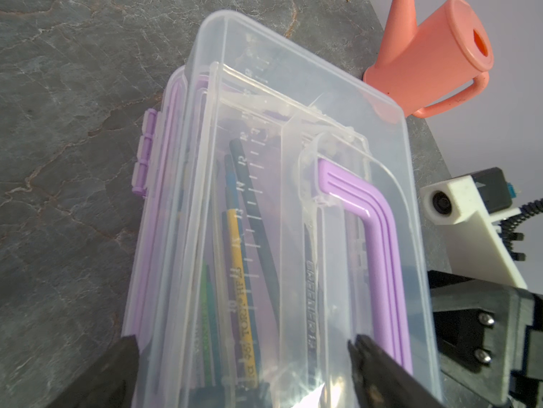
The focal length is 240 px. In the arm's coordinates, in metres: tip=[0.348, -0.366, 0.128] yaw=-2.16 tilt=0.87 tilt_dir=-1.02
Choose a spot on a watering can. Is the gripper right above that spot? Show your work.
Watering can: pixel (435, 54)
Going straight down, the gripper lands at: (176, 322)
Offset right in the image: about 0.274 m
Offset up in the image: about 0.278 m
Image right, in the arm's axes = (cos(yaw), sin(yaw)) = (cos(-2.16), sin(-2.16)) = (-0.556, -0.831)
Image up, in the arm's axes = (-sin(yaw), cos(yaw)) = (0.831, -0.556)
Move = offset right * image right + offset up * image up = 0.274 * (-0.556, -0.831) + 0.278 * (0.831, -0.556) = (0.079, -0.382) m
New position = tip + move = (0.348, -0.366) + (0.079, -0.382) = (0.427, -0.748) m
Length of the move = sqrt(0.079^2 + (-0.382)^2) = 0.390 m
Lined up (within 0.02 m)? 0.390 >= 0.02, so no
